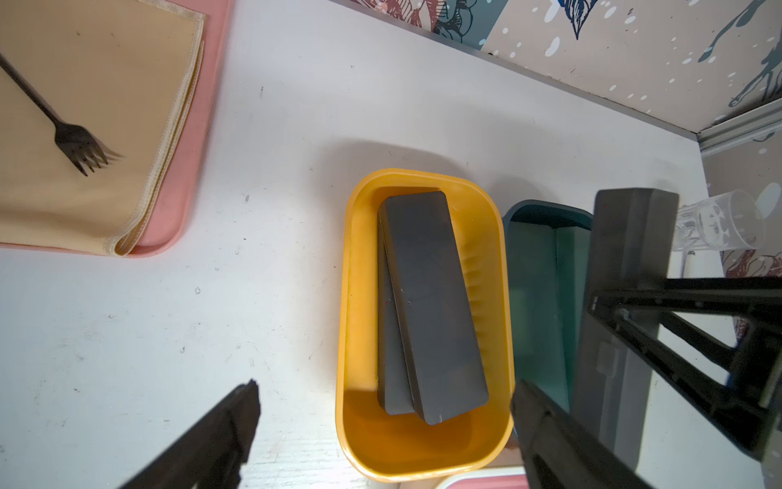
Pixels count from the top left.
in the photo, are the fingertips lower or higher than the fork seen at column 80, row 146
lower

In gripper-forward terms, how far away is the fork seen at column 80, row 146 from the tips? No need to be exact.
approx. 0.18 meters

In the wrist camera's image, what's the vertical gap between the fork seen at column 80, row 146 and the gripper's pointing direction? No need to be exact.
up: 0.05 meters

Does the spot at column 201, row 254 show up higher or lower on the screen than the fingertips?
higher

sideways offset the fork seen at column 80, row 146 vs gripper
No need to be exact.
left: 0.27 meters

